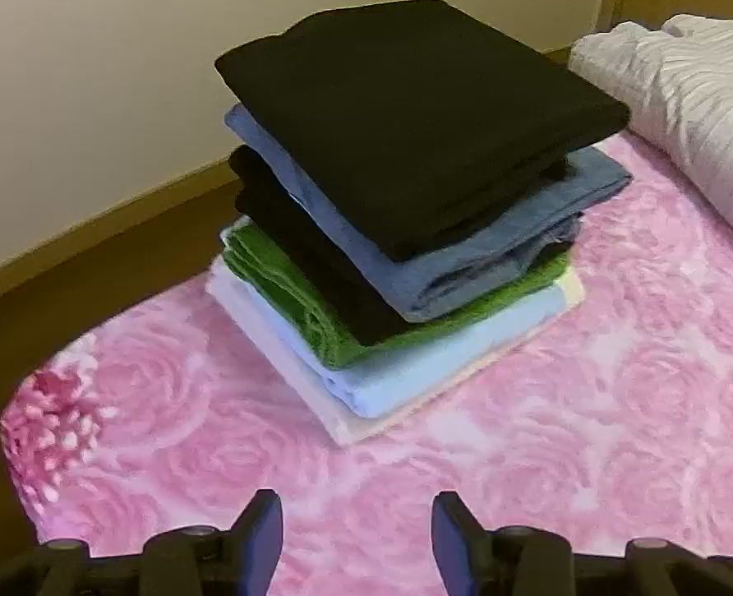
[INFO] point-to-point distance the bed at (657,408)–point (412,157): 350 mm.
[INFO] point-to-point distance point (149,414)–point (163,126): 1157 mm.
[INFO] point-to-point distance point (204,501)–point (527,410): 284 mm.
[INFO] point-to-point distance point (353,211)–point (521,150): 120 mm.
[INFO] lens-to-bed at (657,408) distance: 536 mm.
